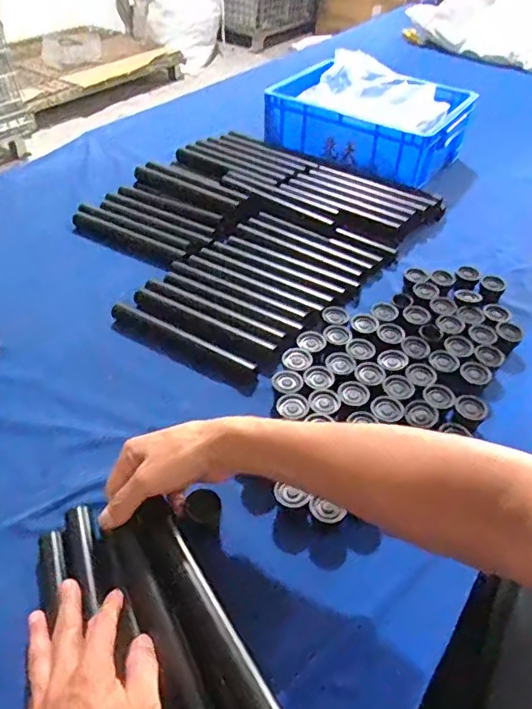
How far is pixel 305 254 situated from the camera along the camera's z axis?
0.801 m

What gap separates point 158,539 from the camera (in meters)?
0.468

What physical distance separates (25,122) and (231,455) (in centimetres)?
237.7

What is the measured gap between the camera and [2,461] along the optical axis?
1.863 ft

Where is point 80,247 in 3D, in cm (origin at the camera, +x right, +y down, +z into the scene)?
(-28.6, -16.5, 83.0)

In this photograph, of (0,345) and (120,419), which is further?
(0,345)

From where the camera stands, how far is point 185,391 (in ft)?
2.111

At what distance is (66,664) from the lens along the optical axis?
37.9 centimetres

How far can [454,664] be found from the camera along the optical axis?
51.0 cm

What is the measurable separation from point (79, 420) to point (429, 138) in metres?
0.677

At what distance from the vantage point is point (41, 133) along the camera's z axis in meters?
2.460

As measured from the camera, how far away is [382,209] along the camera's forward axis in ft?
2.808

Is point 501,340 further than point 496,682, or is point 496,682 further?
point 501,340

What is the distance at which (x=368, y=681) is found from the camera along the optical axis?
445 mm

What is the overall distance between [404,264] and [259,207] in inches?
9.57

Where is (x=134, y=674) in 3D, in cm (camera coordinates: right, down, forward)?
(-9.3, 22.6, 38.1)

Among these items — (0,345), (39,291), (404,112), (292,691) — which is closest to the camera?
(292,691)

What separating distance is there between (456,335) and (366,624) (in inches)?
14.19

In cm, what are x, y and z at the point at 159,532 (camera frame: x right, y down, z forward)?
(-9.3, 15.6, 47.1)

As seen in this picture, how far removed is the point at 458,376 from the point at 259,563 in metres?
0.310

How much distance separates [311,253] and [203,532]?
45.3 centimetres

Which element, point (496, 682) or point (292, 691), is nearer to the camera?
point (292, 691)

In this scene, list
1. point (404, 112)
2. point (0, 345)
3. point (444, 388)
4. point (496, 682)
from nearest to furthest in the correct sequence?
point (496, 682)
point (444, 388)
point (0, 345)
point (404, 112)
